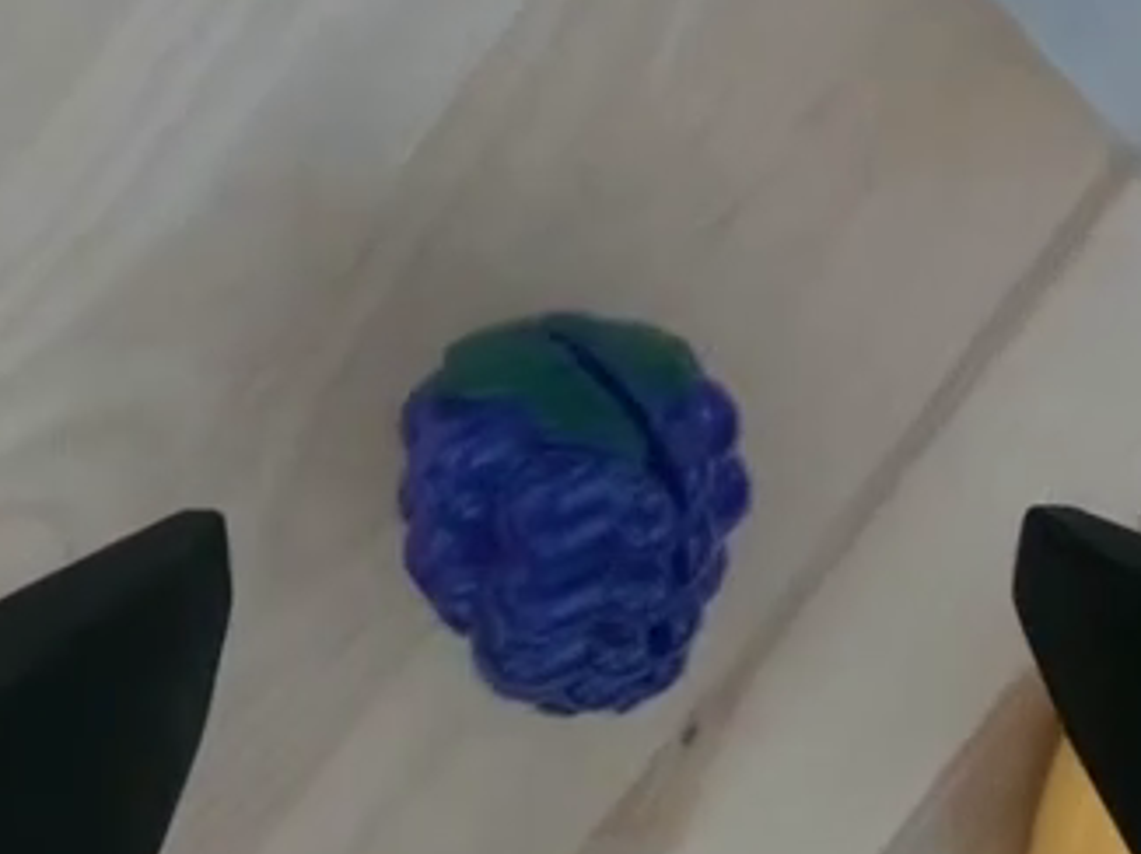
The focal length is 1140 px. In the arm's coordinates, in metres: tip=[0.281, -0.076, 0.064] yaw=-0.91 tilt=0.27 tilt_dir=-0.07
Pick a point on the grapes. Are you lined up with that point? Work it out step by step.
Grapes: pixel (568, 509)
Where the gripper would land: (563, 483)
Gap right in the picture: about 0.000 m
Gap up in the picture: about -0.004 m
Picture right, in the arm's axes = (cos(yaw), sin(yaw)) = (cos(-0.91), sin(-0.91)) = (0.614, -0.790)
Picture up, in the arm's axes = (-sin(yaw), cos(yaw)) = (0.790, 0.614)
Move = gap right * picture right + gap up * picture up = 0.000 * (0.614, -0.790) + (-0.004) * (0.790, 0.614) = (-0.003, -0.002) m
Target = tip + move = (0.281, -0.076) + (-0.003, -0.002) = (0.278, -0.078) m
Distance to move = sqrt((-0.003)^2 + (-0.002)^2) = 0.004 m
Lined up (within 0.02 m)? 0.004 < 0.02, so yes
